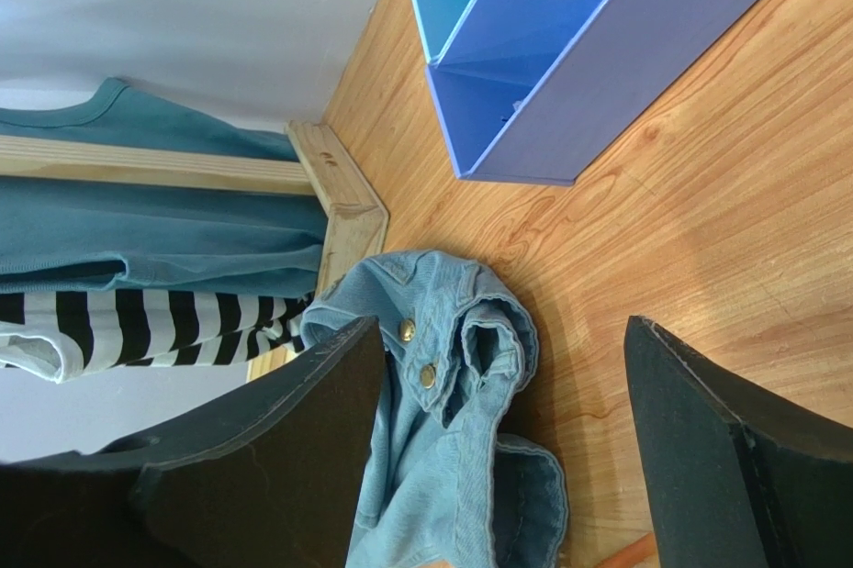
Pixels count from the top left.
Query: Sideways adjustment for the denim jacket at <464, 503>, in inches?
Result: left: 0.9 inches
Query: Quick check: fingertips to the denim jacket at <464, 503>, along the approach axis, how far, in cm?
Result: 2.3 centimeters
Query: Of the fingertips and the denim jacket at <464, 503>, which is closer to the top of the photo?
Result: the fingertips
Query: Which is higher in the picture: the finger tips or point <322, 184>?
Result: point <322, 184>
